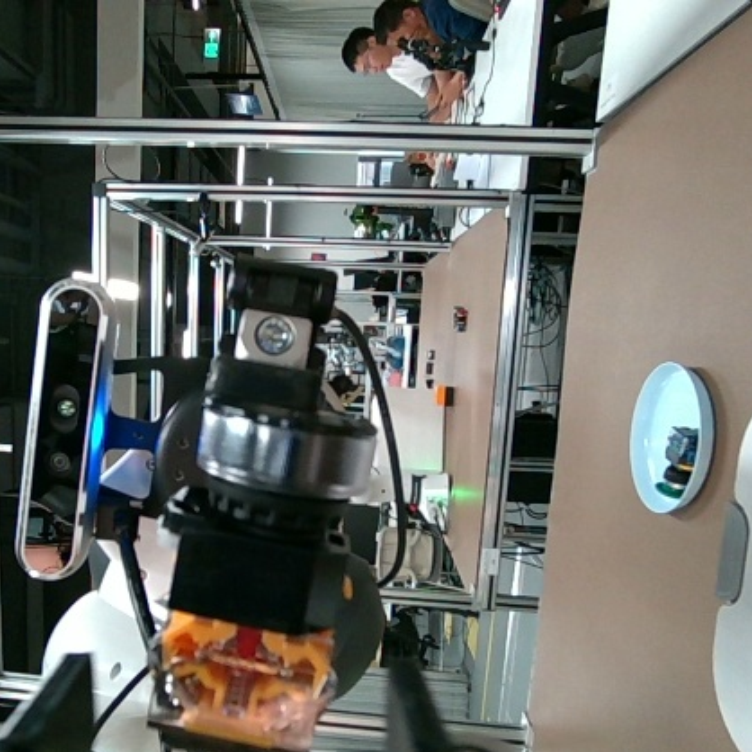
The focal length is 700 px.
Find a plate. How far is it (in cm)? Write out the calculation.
Location: (673, 414)
Edge pixels: (671, 362), (671, 511)
Span in pixels = 511 - 362 = 149 px
Real span ≈ 18.1 cm
Distance = focal length · real span / span in pixels = 700 · 18.1 / 149 = 85.0 cm
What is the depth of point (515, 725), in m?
1.384
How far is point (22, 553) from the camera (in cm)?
28.0
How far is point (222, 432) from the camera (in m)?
0.134
